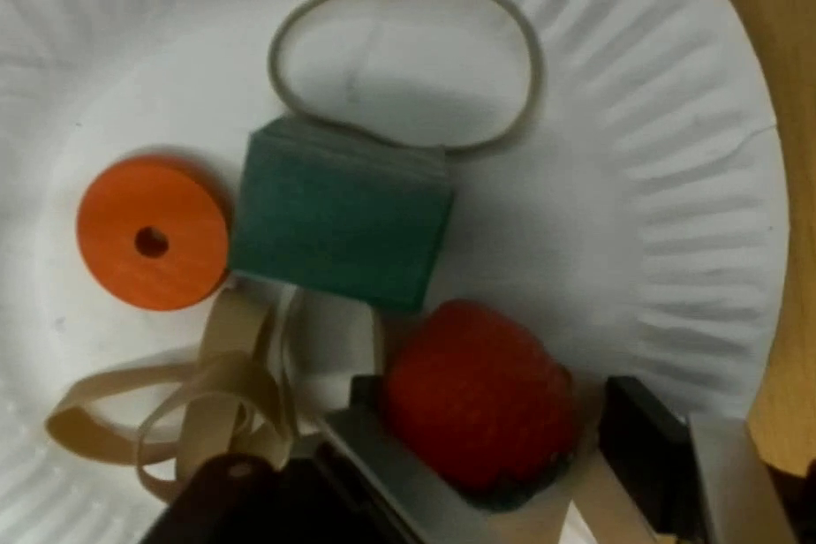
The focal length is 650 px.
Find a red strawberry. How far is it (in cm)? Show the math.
Position in the image: (472, 389)
Edges: (409, 336), (556, 470)
Apparent size = sqrt((556 - 409)^2 + (470 - 336)^2) = 199 px
Actual size: about 4.3 cm
Depth = focal length * actual size / apparent size = 650 * 4.3 / 199 = 14.0 cm
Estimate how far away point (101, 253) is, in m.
0.157
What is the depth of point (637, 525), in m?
0.158
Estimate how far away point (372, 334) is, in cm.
16.9
